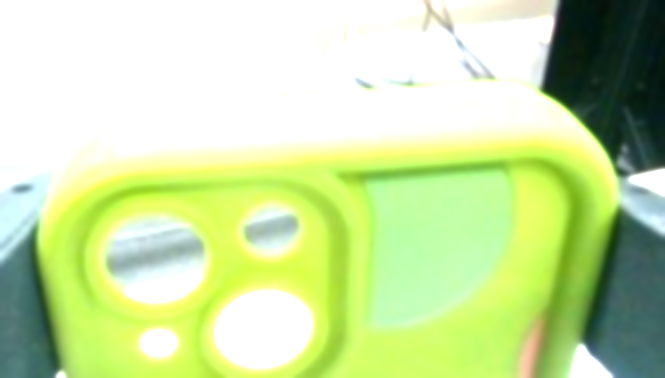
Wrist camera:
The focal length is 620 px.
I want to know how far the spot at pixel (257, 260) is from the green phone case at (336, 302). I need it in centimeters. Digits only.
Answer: 1.3
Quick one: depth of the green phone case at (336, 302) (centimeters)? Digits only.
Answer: 8.6
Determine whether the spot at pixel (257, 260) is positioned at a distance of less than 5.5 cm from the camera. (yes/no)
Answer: No
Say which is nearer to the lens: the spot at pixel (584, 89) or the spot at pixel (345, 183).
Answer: spot at pixel (345, 183)
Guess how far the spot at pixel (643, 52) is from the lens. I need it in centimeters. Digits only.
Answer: 137.2
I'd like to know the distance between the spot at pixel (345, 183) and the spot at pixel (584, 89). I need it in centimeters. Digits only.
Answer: 152.5
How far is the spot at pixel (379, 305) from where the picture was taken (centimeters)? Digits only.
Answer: 8.8
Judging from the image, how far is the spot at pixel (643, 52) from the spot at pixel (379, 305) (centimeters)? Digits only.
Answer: 147.3
